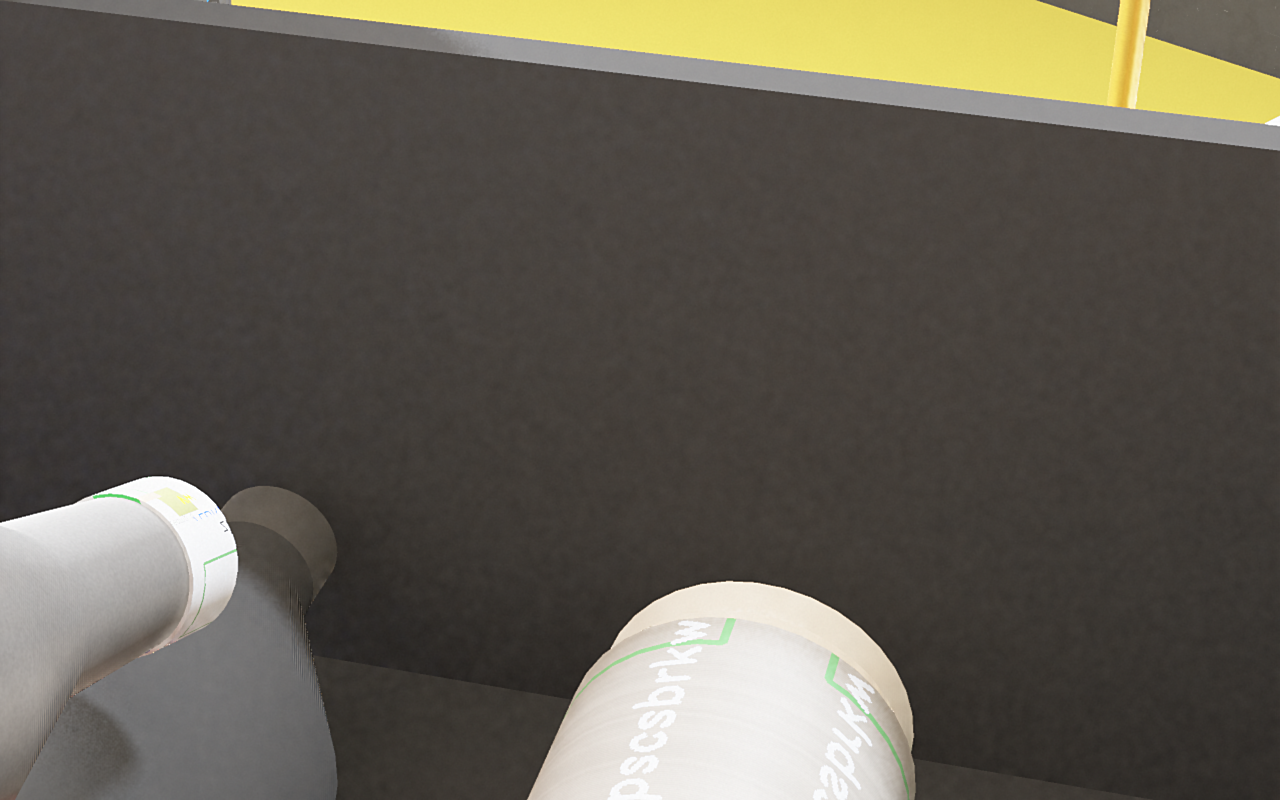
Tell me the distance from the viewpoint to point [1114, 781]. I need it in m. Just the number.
0.555

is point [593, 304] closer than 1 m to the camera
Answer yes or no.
Yes

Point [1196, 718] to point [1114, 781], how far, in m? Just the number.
0.027

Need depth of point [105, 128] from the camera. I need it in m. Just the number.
0.534

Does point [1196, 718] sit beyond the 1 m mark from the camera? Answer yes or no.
No

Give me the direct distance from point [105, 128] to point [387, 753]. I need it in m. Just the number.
0.161

